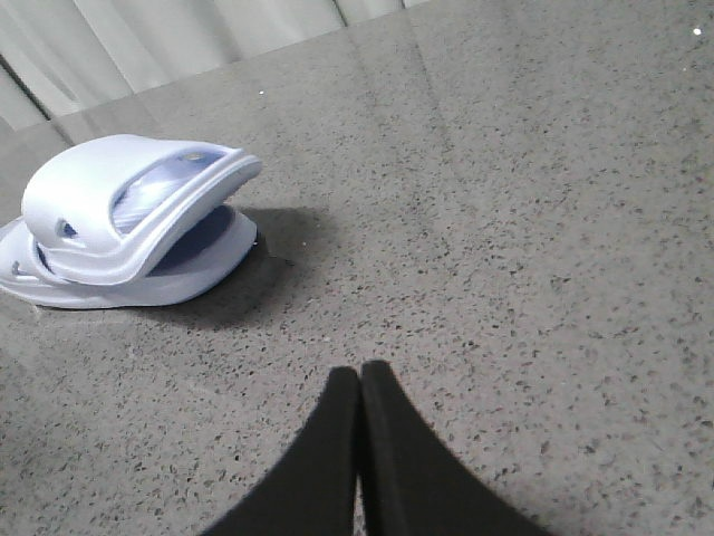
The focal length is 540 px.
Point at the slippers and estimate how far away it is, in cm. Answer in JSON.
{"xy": [134, 229], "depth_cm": 25.3}
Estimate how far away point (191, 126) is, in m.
0.583
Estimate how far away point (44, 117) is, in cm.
94.6
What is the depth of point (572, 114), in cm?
31.1
